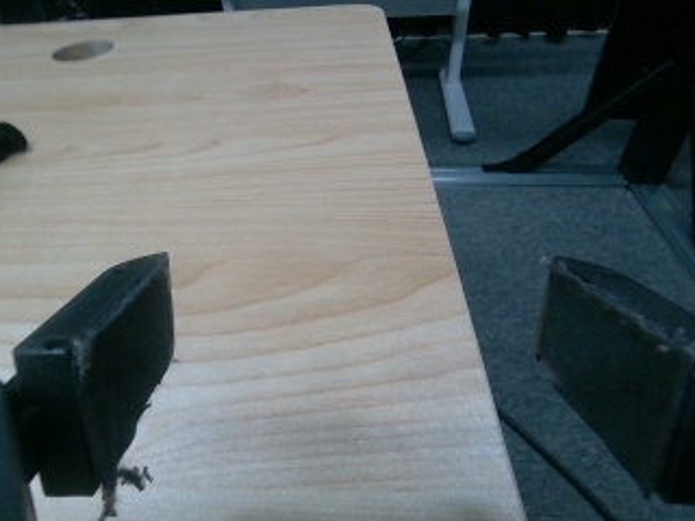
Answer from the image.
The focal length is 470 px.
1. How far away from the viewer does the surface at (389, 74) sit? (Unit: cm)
That's 31.6 cm.
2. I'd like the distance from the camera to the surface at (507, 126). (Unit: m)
The surface at (507, 126) sits about 1.496 m away.
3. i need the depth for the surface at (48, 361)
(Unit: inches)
I'd estimate 2.3 in.
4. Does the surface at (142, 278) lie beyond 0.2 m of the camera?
no
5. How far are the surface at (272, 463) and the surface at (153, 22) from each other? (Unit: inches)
About 16.9 in.
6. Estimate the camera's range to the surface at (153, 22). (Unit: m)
Roughly 0.416 m from the viewpoint.
